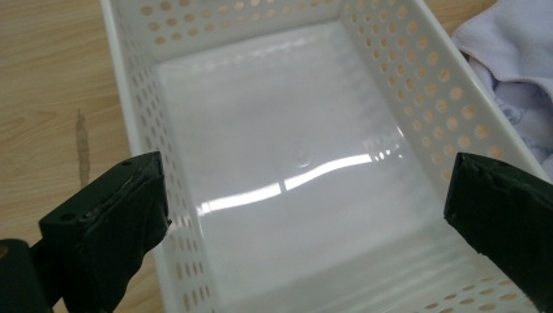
> From where this photo was taken, how far away is the basket located at x=397, y=91? (in m)
Approximately 0.245 m.
> please estimate depth for the towel located at x=515, y=59
(in m)
Approximately 0.255 m.
> How far apart are the basket located at x=397, y=91 and the towel located at x=515, y=59 in real space, point to point? (in m)
Approximately 0.118 m.
> For the surface at x=98, y=273 and the surface at x=461, y=59, whose distance to the camera is larger?
The surface at x=461, y=59.
> what is distance of the surface at x=288, y=115 to the camera
(in m)
Approximately 0.252 m.
